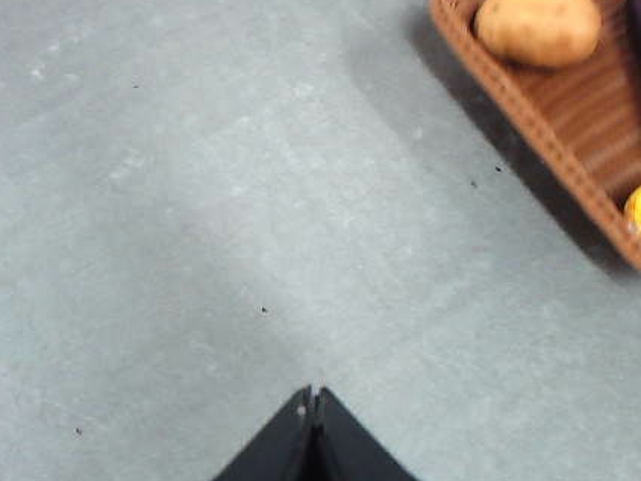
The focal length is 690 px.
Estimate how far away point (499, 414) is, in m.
0.454
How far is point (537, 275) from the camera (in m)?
0.499
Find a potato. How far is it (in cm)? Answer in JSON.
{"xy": [538, 20], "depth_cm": 52.2}
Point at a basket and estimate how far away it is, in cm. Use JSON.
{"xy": [590, 117], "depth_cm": 53.7}
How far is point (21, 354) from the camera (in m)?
0.482
